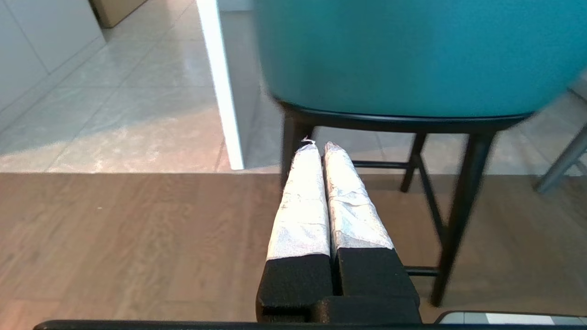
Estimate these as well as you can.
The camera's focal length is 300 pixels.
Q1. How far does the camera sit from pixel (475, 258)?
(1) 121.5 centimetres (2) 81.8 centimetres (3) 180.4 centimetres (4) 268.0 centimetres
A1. (2)

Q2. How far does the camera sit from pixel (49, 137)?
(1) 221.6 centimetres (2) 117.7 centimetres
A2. (2)

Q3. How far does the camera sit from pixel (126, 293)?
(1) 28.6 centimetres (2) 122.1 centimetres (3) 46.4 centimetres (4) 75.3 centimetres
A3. (4)

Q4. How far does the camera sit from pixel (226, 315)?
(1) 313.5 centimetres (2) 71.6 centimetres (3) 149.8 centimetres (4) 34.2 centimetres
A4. (2)

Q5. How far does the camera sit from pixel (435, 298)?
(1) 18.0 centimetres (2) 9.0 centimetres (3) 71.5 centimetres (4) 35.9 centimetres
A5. (3)

